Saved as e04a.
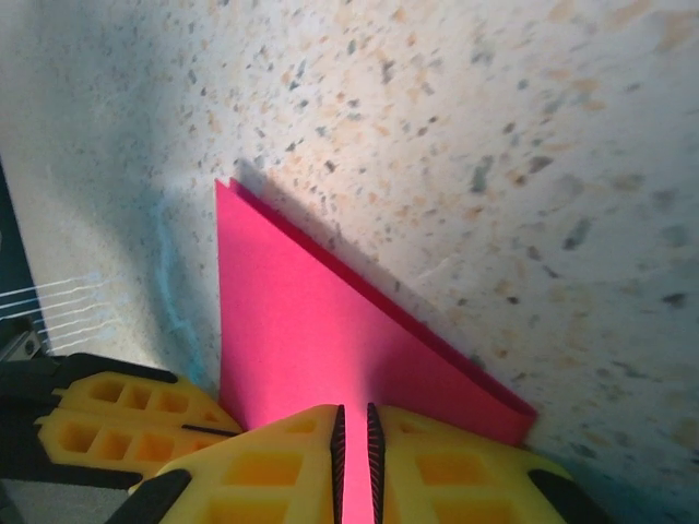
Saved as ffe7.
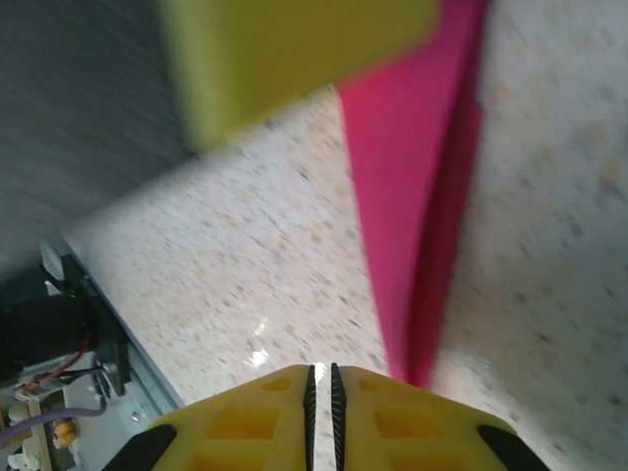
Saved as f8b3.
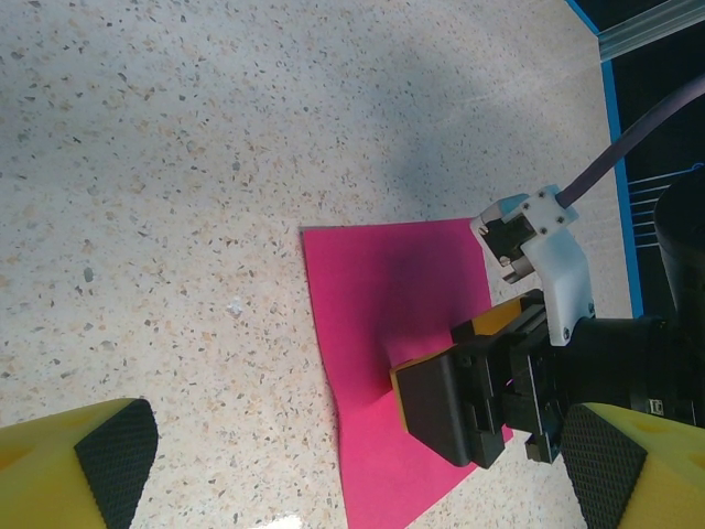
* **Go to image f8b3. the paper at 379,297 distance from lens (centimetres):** 27.5
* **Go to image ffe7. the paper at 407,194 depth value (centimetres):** 10.3
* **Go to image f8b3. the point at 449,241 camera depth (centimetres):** 33.5
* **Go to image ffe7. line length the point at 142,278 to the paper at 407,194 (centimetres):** 23.6
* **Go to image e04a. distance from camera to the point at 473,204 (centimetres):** 6.7
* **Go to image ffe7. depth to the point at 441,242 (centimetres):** 9.8
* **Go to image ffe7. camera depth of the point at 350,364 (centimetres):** 13.2
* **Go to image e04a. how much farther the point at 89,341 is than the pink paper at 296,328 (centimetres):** 26.3
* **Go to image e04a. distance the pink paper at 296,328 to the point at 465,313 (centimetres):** 5.3
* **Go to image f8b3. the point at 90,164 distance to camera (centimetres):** 17.1
